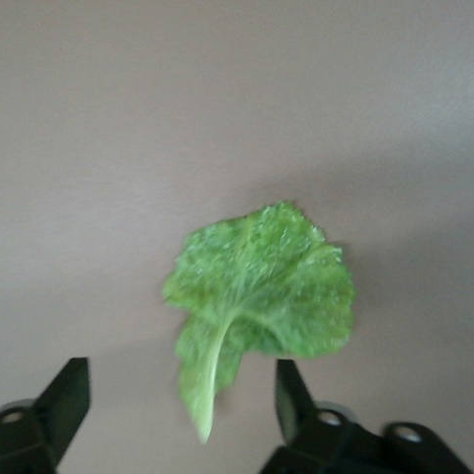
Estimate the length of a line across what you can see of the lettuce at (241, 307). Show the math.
True size ≈ 13.9 cm
Edges: (176, 353), (333, 245)
Apparent size = √((333 - 176)² + (353 - 245)²) = 191 px
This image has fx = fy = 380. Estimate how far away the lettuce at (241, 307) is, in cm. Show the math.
Depth = focal length · true size / apparent size = 380 · 13.9 / 191 = 27.7 cm
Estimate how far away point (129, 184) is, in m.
0.28
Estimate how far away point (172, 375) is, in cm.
29.6
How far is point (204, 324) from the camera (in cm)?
27.9
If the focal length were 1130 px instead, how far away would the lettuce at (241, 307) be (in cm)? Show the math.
Depth = focal length · true size / apparent size = 1130 · 13.9 / 191 = 82.2 cm
